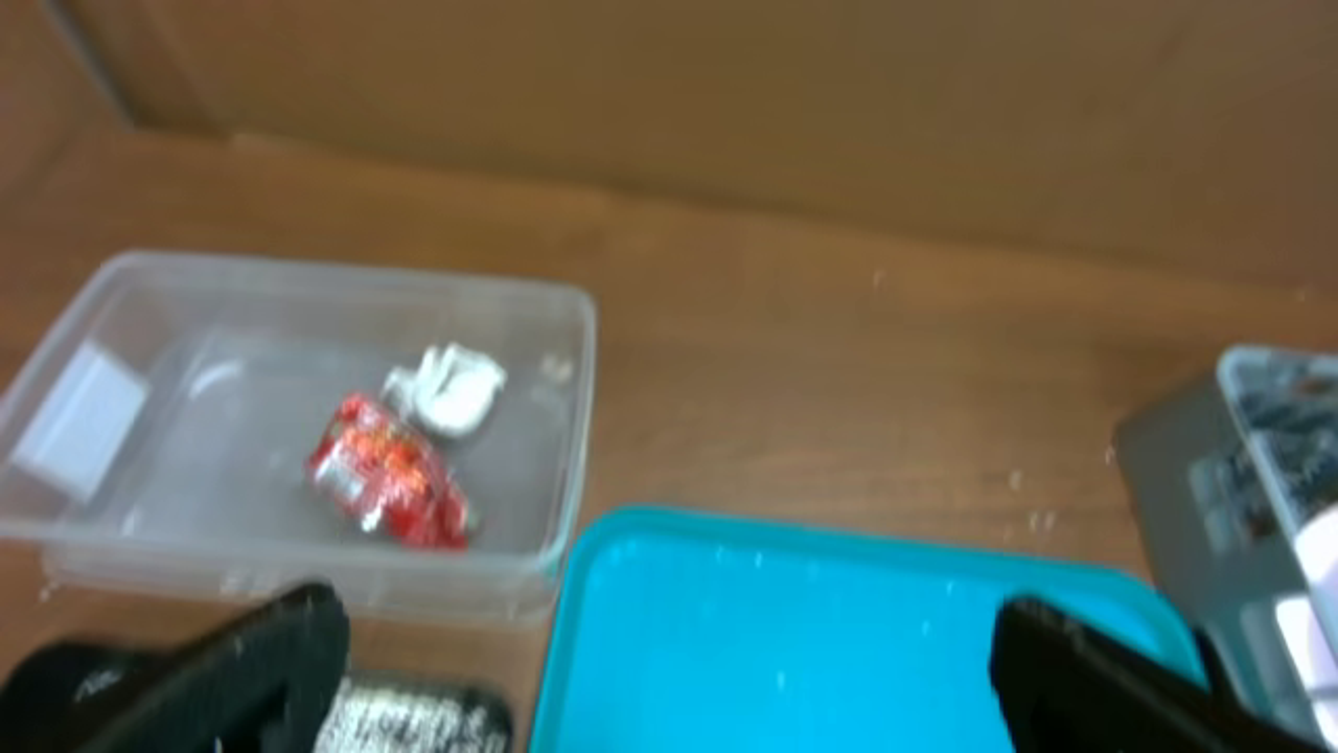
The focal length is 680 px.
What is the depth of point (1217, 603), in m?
0.431
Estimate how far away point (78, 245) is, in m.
0.565
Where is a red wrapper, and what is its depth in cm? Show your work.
Location: (373, 463)
Opposite edges: (326, 429), (466, 542)
Size in the image = √((466 − 326)² + (542 − 429)²) = 180 px
True size ≈ 12.0 cm
Distance from the camera = focal length × true size ÷ size in the image = 680 × 12.0 ÷ 180 = 45.3 cm
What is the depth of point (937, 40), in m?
0.500
